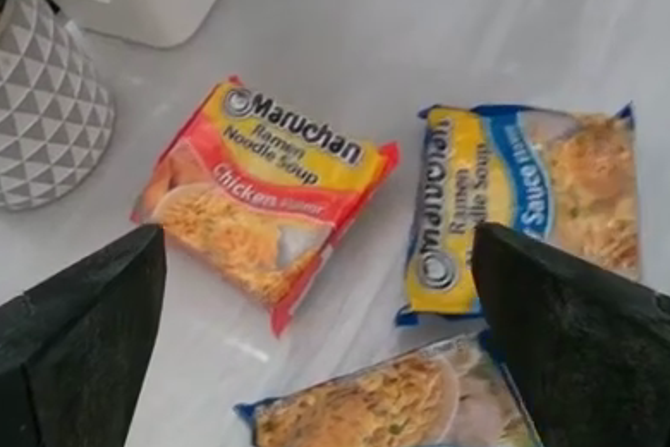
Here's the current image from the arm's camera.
With y measured upward from the image's bottom edge, is the y of the orange chicken packet at pixel (265, 196) greater than the y of the blue-trimmed packet at pixel (394, 411)?
yes
Suppose someone rolled the blue-trimmed packet at pixel (394, 411) directly at the orange chicken packet at pixel (265, 196). Would it head toward the left or right of the photo?
left
A person stands opposite the camera, facing it. Is 'reach left from the blue-trimmed packet at pixel (394, 411)' the right advice for getting the orange chicken packet at pixel (265, 196)?
no
